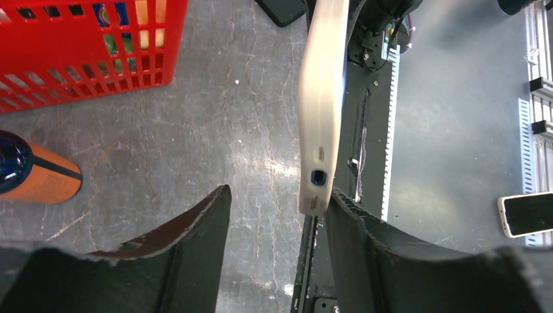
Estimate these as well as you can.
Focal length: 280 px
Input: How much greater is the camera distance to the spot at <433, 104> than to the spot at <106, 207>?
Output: 211 mm
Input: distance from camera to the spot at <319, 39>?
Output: 85 mm
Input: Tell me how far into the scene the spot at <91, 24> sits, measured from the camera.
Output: 232 mm
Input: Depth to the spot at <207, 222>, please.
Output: 105 mm
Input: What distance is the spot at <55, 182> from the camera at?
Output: 288 mm
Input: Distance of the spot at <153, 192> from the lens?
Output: 383 mm
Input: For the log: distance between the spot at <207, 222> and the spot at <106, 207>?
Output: 327 mm
